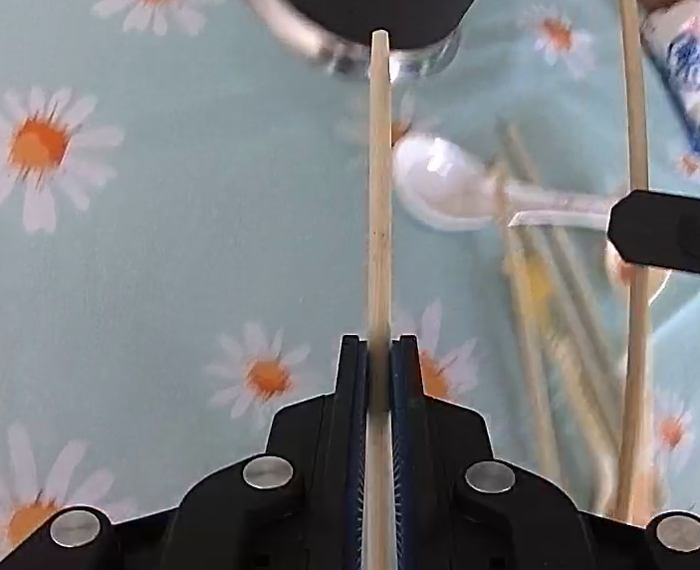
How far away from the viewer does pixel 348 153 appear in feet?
0.810

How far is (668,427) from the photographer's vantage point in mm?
256

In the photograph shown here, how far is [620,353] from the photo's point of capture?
10.21 inches

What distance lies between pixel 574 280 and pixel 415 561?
219 mm

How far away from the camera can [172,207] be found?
21.1 cm

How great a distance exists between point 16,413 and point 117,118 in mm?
114

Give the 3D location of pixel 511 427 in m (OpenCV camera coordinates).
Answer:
(0.061, 0.056, 0.228)

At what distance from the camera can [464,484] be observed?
0.078 meters

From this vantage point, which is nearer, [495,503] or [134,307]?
[495,503]

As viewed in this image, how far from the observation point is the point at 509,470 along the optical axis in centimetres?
8.0

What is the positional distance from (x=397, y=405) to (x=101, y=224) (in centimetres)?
14.2

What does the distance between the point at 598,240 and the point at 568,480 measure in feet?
0.392

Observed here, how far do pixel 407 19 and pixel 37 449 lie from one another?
218 mm

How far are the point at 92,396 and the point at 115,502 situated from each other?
34 mm

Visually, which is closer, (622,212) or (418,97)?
(622,212)

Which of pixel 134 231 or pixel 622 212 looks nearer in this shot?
pixel 622 212

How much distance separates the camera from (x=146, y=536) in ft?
0.249

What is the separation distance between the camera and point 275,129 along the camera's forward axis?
0.239 meters

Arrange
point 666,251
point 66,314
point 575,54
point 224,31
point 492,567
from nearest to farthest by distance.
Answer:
point 492,567 < point 666,251 < point 66,314 < point 224,31 < point 575,54

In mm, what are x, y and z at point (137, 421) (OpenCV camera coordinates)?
(-66, 44, 182)

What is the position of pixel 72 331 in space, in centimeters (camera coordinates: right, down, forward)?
(-8.9, 1.7, 18.3)

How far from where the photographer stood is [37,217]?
19.1 cm

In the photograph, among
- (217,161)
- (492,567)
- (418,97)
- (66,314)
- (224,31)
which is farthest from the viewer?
(418,97)
